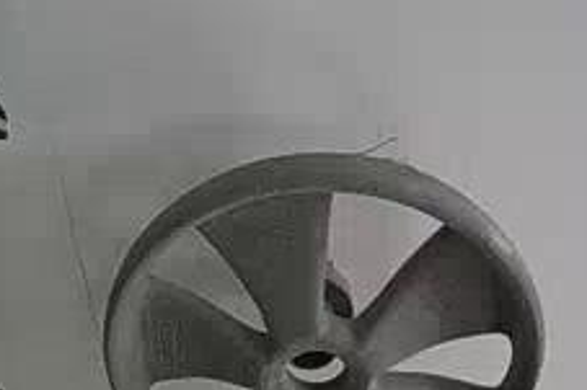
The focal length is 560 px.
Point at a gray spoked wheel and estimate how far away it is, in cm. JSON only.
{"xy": [458, 293], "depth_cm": 35.4}
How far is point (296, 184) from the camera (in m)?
0.298
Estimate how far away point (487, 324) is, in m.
0.364
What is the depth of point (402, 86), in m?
0.389
